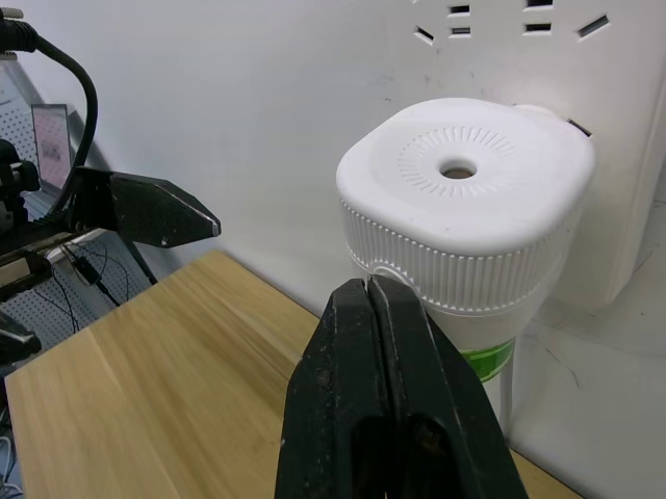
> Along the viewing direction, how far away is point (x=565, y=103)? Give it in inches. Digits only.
4.8
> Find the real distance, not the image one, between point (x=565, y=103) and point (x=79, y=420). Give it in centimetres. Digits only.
46.9
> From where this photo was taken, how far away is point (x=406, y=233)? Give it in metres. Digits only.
0.087
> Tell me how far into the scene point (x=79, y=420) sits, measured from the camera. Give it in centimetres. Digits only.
39.3
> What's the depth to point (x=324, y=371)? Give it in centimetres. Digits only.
6.7
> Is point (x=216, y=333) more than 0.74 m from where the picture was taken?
no
